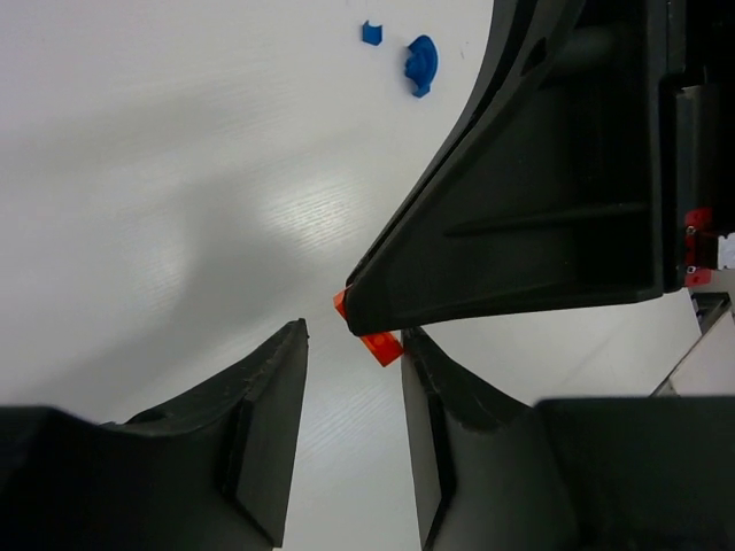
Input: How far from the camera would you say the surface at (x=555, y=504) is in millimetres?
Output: Looks like 34 mm.
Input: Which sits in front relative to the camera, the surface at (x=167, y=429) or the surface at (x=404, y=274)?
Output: The surface at (x=167, y=429), it seems.
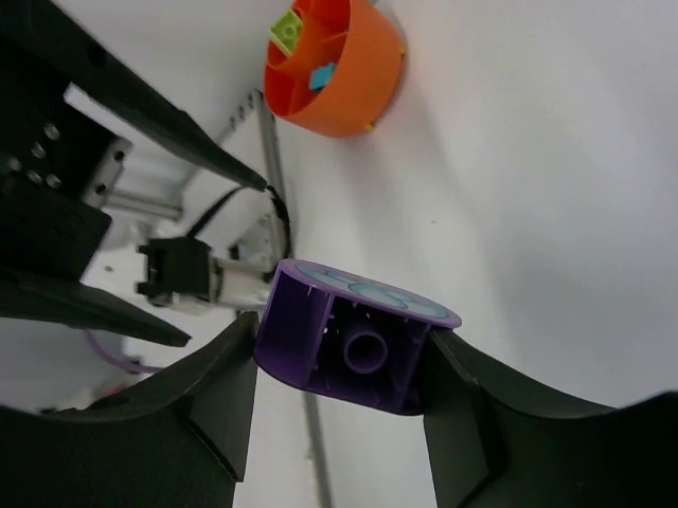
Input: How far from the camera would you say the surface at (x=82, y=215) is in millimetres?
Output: Looks like 205 mm.
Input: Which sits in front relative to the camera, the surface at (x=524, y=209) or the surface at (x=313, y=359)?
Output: The surface at (x=313, y=359), it seems.
